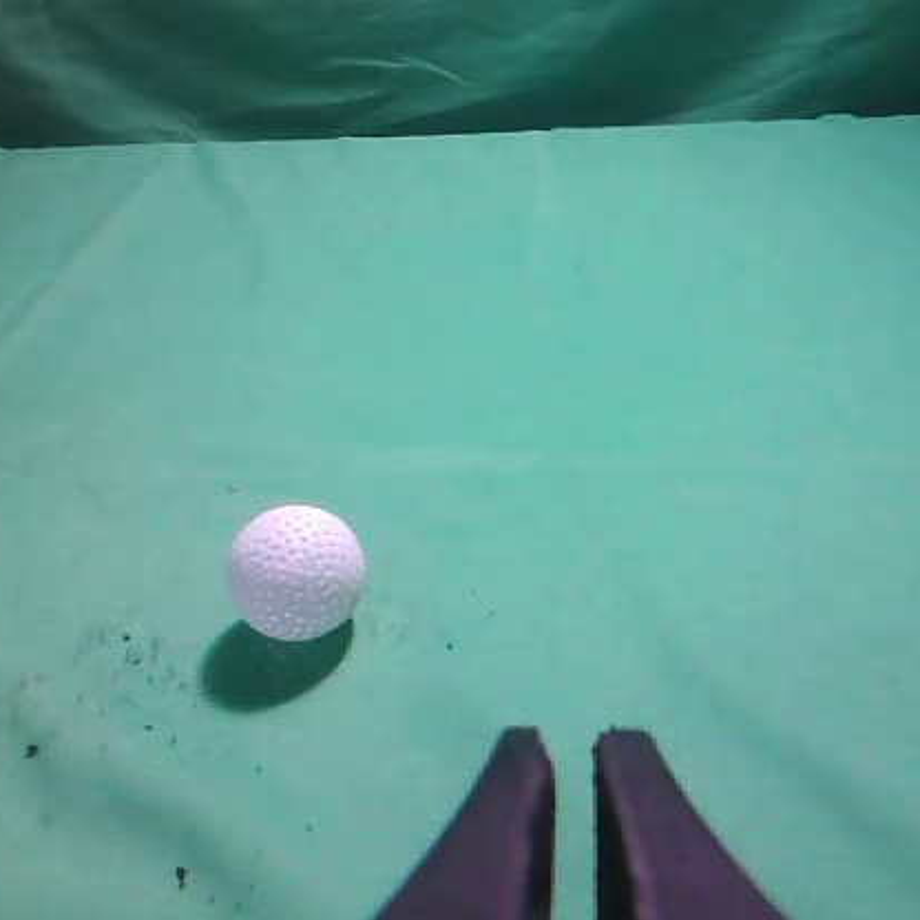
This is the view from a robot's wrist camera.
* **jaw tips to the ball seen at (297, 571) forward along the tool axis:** 172 mm
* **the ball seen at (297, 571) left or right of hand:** Left
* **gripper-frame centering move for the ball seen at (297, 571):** Left: 72 mm, then down: 75 mm
